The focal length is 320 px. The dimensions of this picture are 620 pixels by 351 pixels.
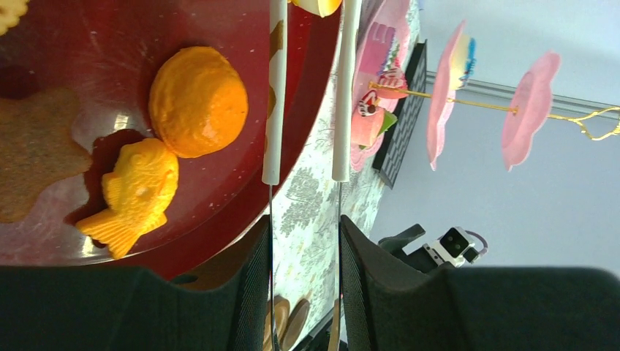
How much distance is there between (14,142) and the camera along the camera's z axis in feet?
0.327

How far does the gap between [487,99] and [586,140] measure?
10.50 inches

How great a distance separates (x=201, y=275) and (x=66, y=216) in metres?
0.106

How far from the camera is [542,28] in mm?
547

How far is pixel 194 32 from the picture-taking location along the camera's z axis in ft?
0.555

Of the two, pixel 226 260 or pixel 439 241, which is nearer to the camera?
pixel 226 260

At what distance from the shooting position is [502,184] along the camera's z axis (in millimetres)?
895

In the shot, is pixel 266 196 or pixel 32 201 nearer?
pixel 32 201

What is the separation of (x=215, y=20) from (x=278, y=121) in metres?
0.093

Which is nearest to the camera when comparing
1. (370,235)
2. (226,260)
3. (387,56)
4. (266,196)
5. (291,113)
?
(226,260)

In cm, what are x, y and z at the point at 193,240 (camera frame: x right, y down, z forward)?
(-7.9, 4.1, 21.1)

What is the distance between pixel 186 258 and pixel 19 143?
11.6cm

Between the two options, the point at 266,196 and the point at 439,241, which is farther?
the point at 439,241

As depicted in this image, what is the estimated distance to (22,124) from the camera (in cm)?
9.9

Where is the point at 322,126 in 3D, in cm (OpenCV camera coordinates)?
(1.3, -6.3, 37.6)

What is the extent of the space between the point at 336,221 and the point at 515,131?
0.309 metres

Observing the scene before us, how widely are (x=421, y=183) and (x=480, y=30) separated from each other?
1.546 ft

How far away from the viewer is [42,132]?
10.5 cm

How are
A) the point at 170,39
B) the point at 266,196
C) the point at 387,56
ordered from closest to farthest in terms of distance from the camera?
the point at 170,39
the point at 266,196
the point at 387,56

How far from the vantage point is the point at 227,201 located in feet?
0.793

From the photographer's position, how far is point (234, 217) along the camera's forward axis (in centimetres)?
23.7

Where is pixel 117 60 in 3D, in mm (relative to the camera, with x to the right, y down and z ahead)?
(-86, -53, 139)

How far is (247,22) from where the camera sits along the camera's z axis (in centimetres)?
20.4
